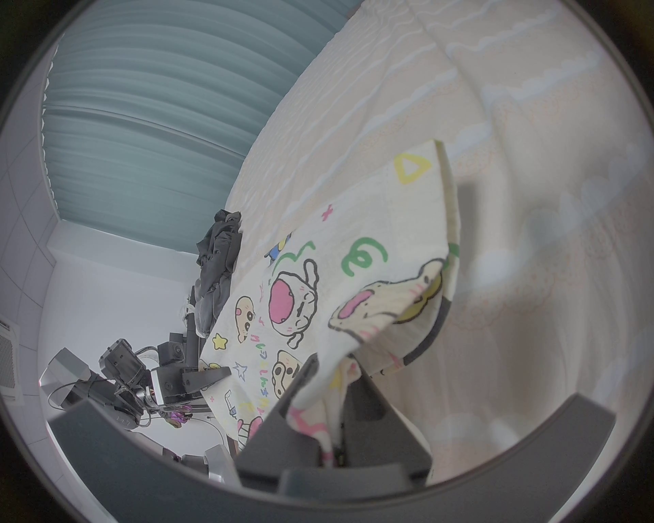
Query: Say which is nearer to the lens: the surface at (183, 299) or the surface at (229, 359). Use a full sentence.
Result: Of the surface at (183, 299) and the surface at (229, 359), the shallower in depth is the surface at (229, 359).
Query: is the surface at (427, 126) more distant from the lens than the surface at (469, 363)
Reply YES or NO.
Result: YES
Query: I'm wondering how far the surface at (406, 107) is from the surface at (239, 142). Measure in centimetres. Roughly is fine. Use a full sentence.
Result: The distance from the surface at (239, 142) to the surface at (406, 107) is 157cm.
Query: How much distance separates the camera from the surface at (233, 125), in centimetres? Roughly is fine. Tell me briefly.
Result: The surface at (233, 125) lies at roughly 106cm from the camera.
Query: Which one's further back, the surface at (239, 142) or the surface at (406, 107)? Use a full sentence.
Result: Comparing how far the surface at (239, 142) and the surface at (406, 107) are from the camera, the farther is the surface at (239, 142).
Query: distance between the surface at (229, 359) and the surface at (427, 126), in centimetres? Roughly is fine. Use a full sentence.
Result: Going straight from the surface at (229, 359) to the surface at (427, 126) covers 35cm.
